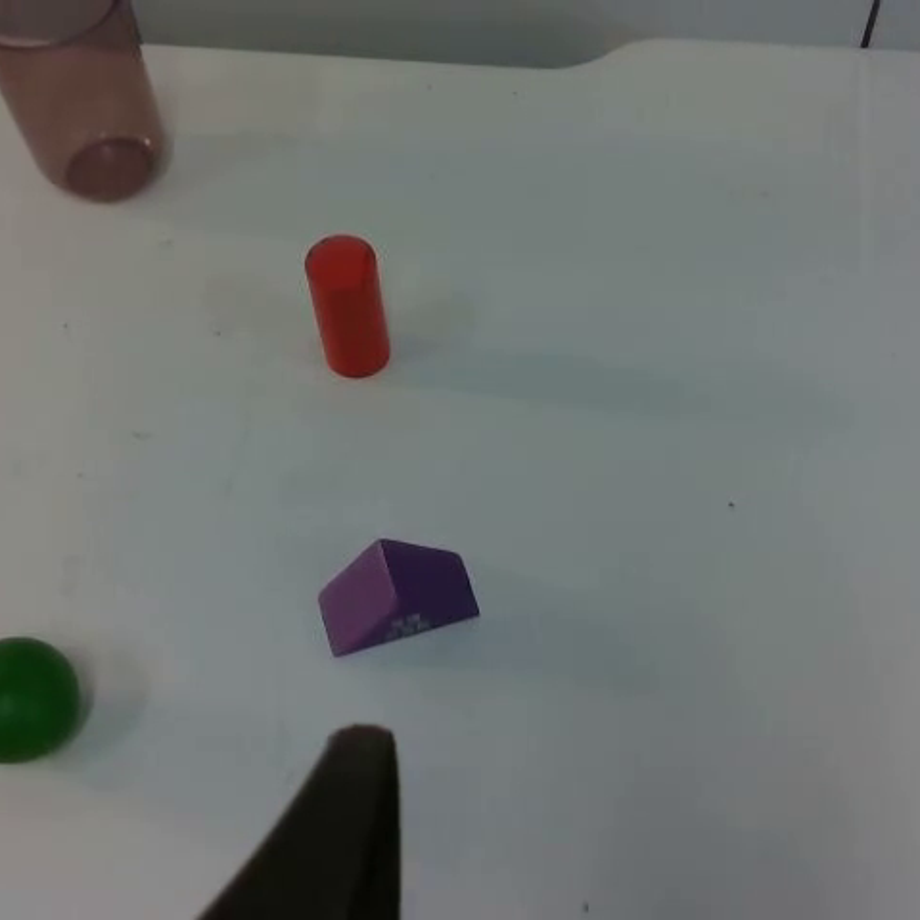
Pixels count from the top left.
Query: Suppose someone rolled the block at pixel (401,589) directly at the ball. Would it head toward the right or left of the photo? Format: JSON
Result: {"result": "left"}
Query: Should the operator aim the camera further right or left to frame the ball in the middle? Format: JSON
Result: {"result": "left"}
